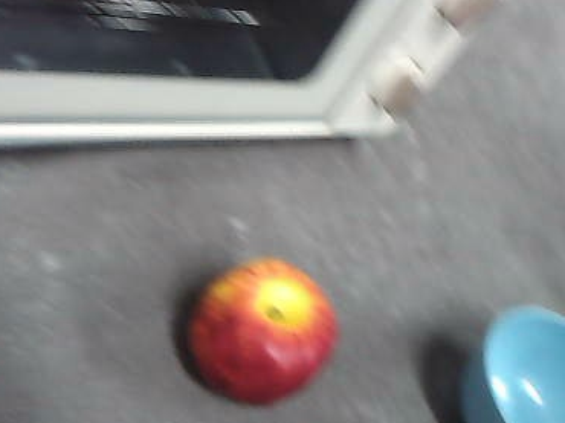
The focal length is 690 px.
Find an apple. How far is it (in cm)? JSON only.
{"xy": [261, 330], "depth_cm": 35.0}
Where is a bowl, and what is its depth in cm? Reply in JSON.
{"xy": [556, 402], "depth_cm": 47.4}
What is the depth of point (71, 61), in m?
0.354
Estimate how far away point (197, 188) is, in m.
0.457
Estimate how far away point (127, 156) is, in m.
0.445
